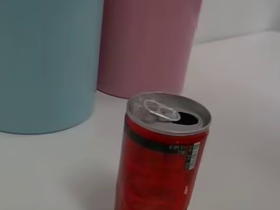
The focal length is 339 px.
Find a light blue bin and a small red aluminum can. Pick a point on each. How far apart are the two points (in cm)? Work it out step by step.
Light blue bin: pixel (19, 2), depth ≈ 28.9 cm
Small red aluminum can: pixel (158, 174), depth ≈ 20.0 cm
Gap across the image ≈ 17.6 cm
Depth gap = 28.9 - 20.0 = 8.9 cm
Total distance = sqrt(gap across the image^2 + depth gap^2) = sqrt(17.6^2 + 8.9^2) = 19.7 cm
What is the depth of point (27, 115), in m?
0.348
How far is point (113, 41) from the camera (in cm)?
42.2
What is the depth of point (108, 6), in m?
0.401
